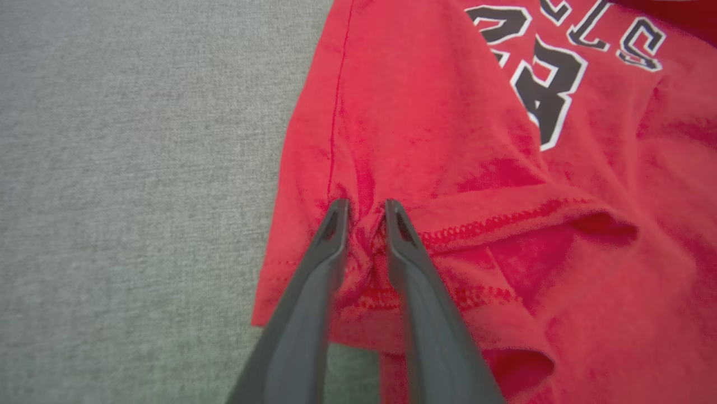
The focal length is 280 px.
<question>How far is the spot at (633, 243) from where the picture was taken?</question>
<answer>Approximately 10.1 cm</answer>
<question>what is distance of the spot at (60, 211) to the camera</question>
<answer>Approximately 9.5 cm</answer>
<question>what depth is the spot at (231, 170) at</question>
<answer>Approximately 10.7 cm</answer>
